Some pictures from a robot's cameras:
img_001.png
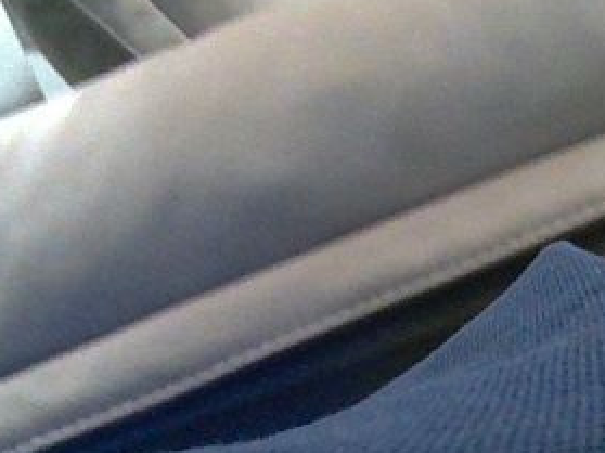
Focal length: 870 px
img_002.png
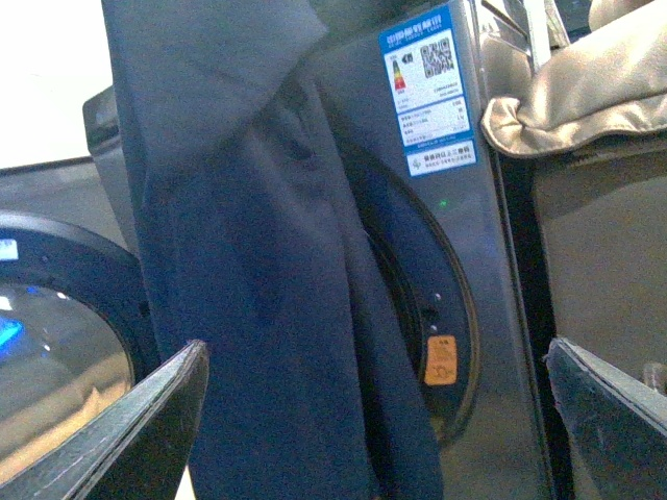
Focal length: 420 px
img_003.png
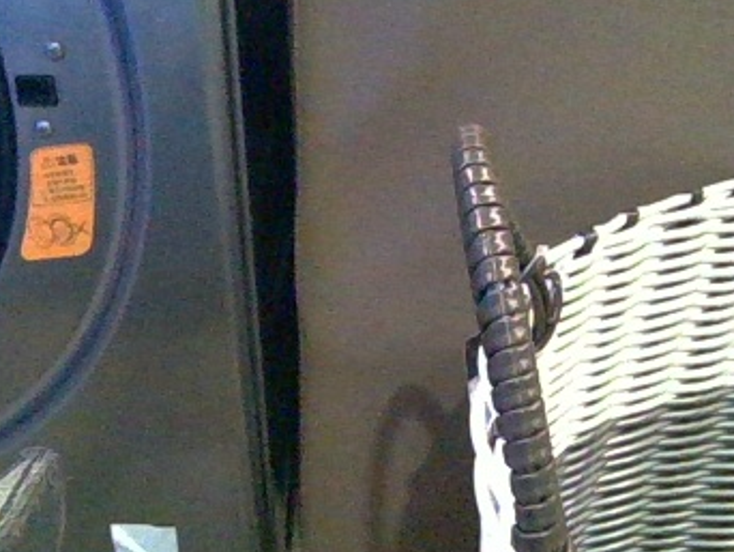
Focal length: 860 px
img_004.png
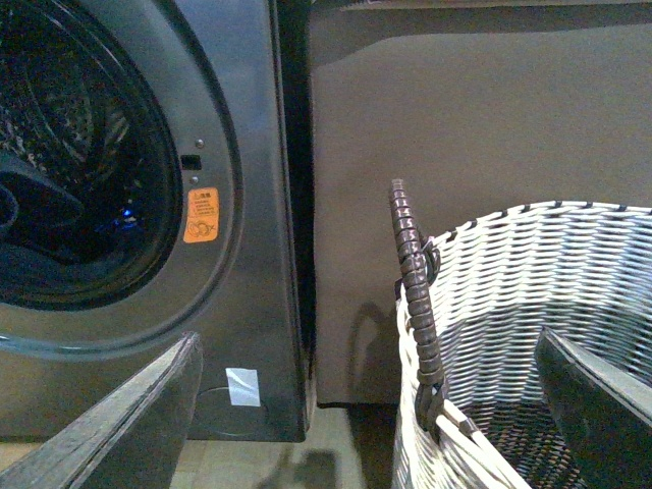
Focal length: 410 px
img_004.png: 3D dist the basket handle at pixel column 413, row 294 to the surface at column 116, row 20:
0.322 m.
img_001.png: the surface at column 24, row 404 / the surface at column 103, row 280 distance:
0.044 m.
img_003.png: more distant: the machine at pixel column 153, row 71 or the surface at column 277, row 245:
The surface at column 277, row 245.
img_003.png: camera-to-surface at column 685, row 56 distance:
0.390 m.
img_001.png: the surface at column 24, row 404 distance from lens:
0.270 m.
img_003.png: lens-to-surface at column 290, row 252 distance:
0.466 m.
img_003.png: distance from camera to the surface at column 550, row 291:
0.318 m.
